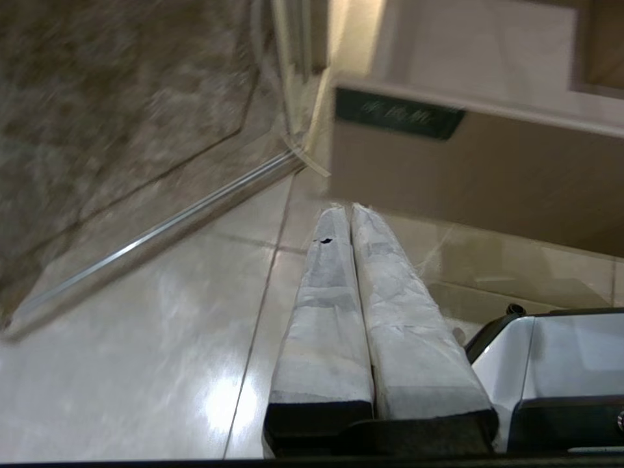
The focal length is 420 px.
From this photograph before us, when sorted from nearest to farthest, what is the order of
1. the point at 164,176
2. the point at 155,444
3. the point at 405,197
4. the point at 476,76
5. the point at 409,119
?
1. the point at 409,119
2. the point at 405,197
3. the point at 476,76
4. the point at 155,444
5. the point at 164,176

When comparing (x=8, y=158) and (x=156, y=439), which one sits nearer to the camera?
(x=156, y=439)

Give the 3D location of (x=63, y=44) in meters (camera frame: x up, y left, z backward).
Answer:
(0.365, 0.479, -0.806)

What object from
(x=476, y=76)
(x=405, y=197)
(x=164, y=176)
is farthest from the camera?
(x=164, y=176)

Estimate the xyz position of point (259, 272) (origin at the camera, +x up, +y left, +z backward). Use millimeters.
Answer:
(-65, 91, -713)

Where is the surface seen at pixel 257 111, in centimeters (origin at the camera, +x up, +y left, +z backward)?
(22.6, 10.1, -77.5)

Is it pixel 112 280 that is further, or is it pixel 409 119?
pixel 112 280

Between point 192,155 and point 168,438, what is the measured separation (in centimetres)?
46.9

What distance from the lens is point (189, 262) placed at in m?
0.715

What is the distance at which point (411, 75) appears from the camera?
1.757ft

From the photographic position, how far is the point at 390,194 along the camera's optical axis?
471mm

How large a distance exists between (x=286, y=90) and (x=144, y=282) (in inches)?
15.49

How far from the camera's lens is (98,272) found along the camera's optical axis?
68.3 centimetres

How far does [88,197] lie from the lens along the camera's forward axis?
725 millimetres

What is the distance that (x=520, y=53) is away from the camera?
1.772 ft

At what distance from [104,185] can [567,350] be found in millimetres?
730

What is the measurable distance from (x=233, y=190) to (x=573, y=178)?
0.506 meters

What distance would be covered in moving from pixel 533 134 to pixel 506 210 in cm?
15.7

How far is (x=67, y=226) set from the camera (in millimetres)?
713

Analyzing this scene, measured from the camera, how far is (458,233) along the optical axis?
0.744 metres

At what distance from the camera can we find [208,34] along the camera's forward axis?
815 millimetres

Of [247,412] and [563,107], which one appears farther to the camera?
[247,412]

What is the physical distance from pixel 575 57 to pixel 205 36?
2.061 feet
